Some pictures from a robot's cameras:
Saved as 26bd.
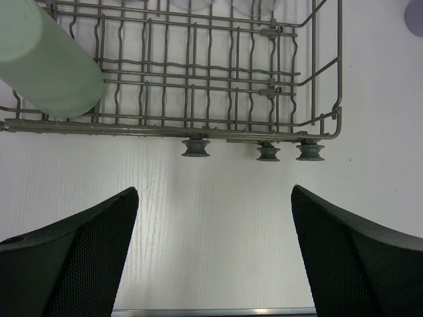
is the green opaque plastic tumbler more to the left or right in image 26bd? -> Left.
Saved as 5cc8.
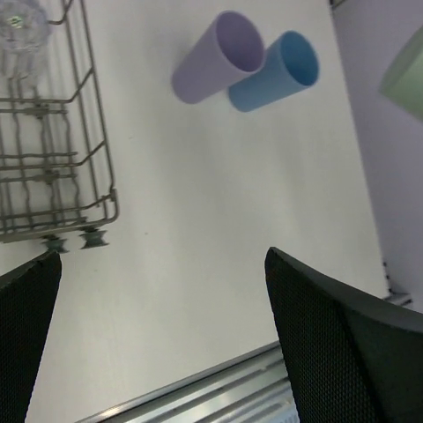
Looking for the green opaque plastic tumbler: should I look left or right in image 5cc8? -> Right.
